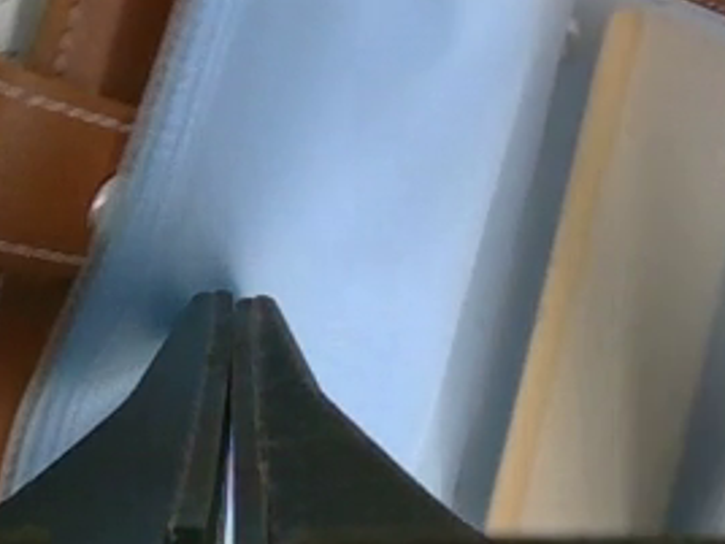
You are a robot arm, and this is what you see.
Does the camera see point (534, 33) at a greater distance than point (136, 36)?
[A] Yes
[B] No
A

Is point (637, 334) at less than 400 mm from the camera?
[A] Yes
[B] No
A

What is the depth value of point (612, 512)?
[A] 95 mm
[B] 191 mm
B

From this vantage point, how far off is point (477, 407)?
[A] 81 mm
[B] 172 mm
B

